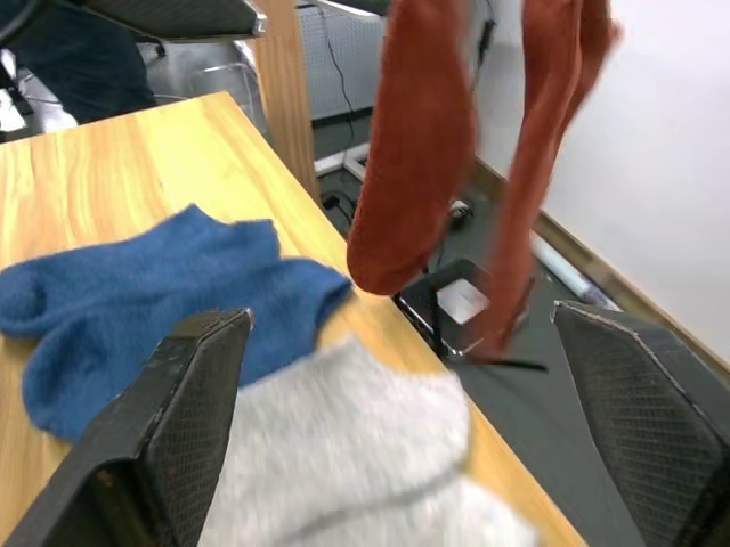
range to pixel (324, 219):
35 centimeters
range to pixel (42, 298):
28 centimeters
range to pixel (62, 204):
37 centimeters
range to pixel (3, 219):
36 centimeters
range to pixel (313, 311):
27 centimeters
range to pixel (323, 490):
20 centimeters
